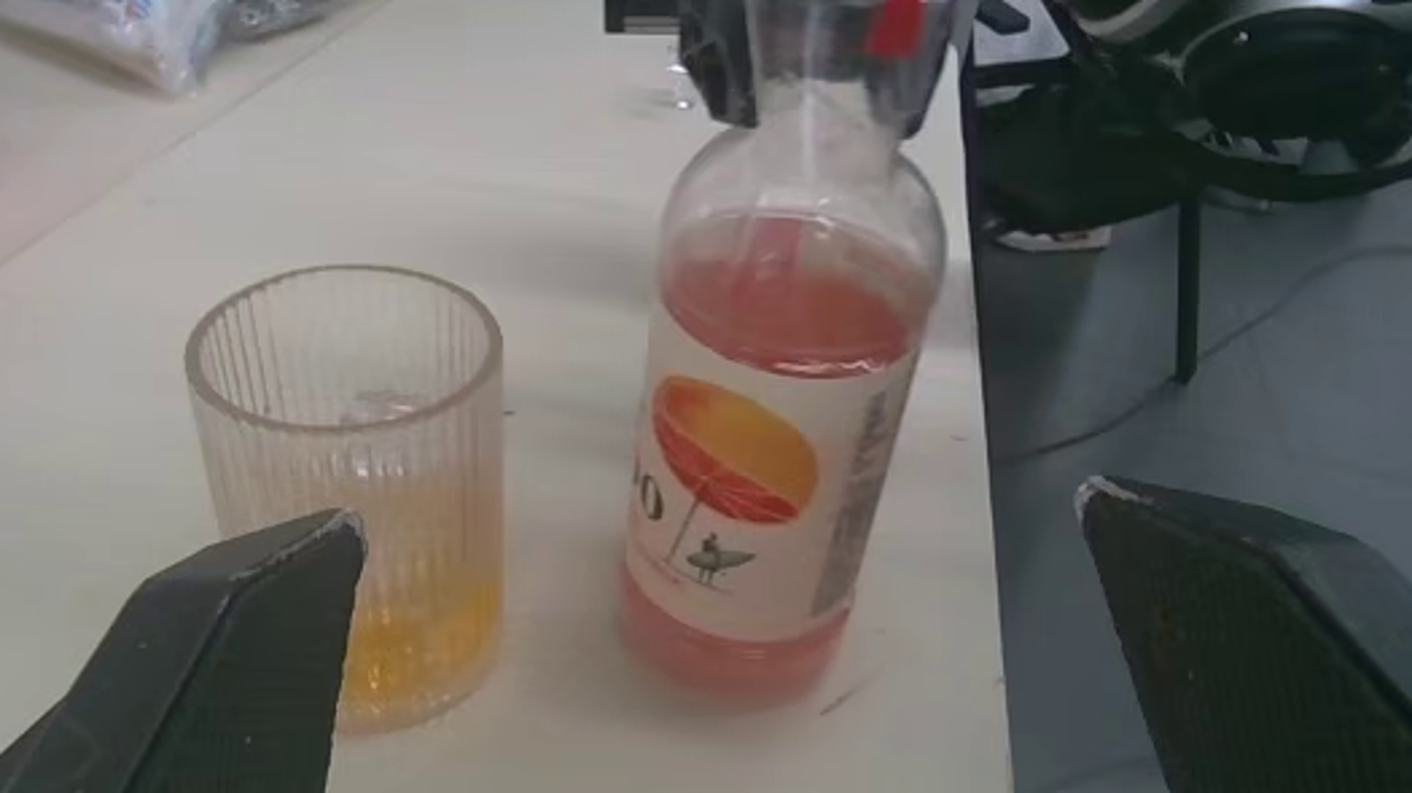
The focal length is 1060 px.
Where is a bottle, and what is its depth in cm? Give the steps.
Pixel: (802, 232)
Edge pixels: (666, 224), (940, 279)
Span in the image = sqrt((940 - 666)**2 + (279 - 224)**2) = 279 px
True span ~ 5.8 cm
Depth = focal length * true span / span in the image = 1060 * 5.8 / 279 = 22.0 cm
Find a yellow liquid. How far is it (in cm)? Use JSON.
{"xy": [420, 659], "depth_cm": 25.8}
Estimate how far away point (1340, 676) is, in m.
0.065
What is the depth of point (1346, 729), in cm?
6.5
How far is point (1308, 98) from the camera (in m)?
0.322
